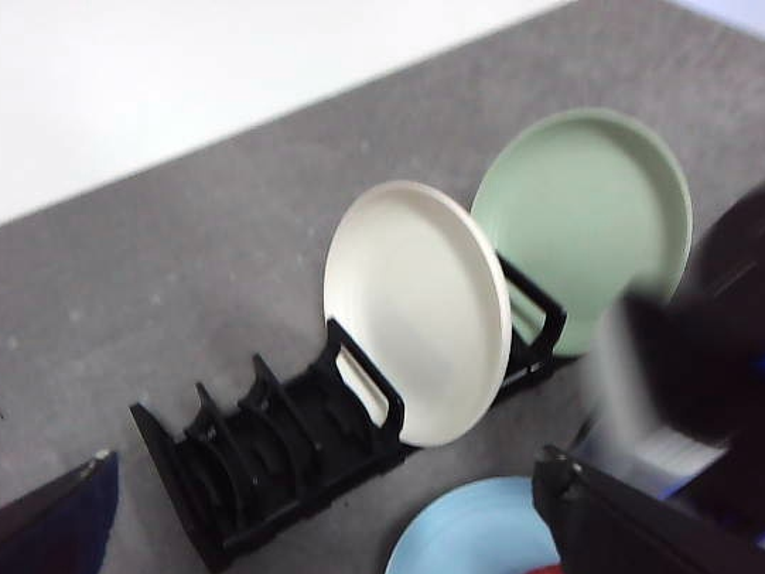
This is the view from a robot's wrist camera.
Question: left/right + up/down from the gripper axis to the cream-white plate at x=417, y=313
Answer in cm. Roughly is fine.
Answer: Move the gripper 7 centimeters to the right and 8 centimeters down.

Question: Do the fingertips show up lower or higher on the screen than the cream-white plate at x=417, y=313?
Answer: The fingertips are lower in the photo.

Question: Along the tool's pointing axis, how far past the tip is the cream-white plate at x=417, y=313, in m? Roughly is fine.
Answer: Approx. 0.36 meters.

